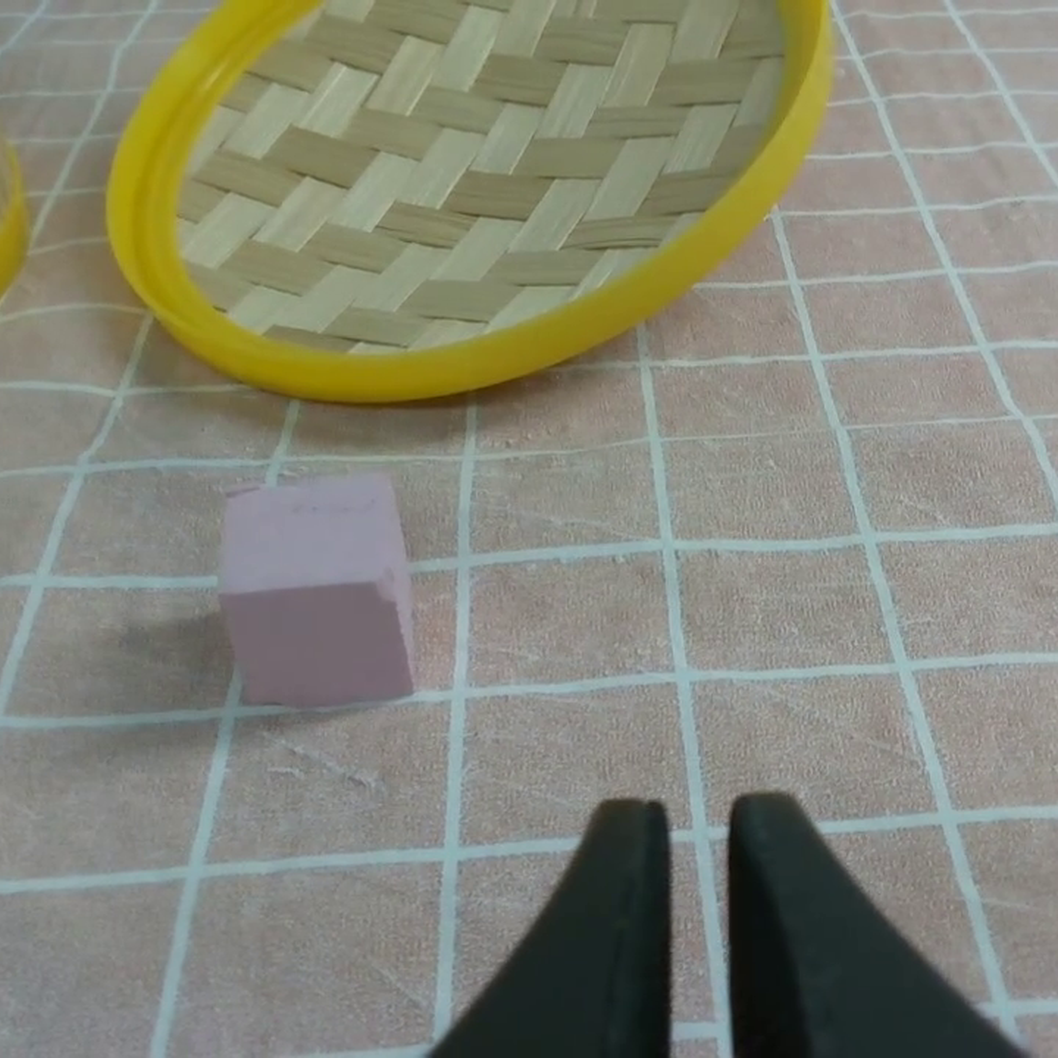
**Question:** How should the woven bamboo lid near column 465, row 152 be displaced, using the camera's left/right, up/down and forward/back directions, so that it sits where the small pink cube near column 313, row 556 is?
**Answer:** 0.009m to the left, 0.128m down and 0.159m back.

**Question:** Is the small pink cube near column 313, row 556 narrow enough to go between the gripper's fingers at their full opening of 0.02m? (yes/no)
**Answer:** No.

